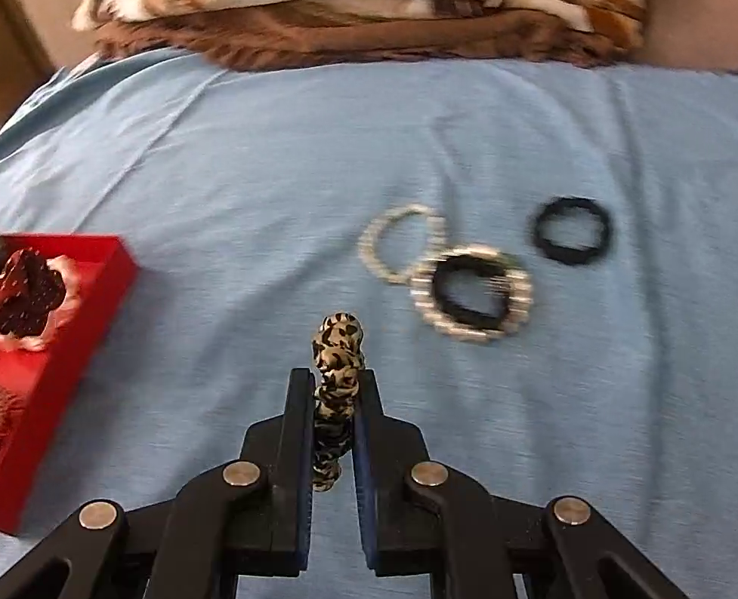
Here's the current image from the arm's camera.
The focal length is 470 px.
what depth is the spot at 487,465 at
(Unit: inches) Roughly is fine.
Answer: 8 in
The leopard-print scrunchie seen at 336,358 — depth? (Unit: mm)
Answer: 111 mm
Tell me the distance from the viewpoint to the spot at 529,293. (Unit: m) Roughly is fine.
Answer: 0.26 m
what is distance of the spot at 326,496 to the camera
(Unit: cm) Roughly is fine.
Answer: 21 cm
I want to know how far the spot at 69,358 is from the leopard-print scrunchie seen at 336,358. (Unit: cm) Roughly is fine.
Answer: 25 cm
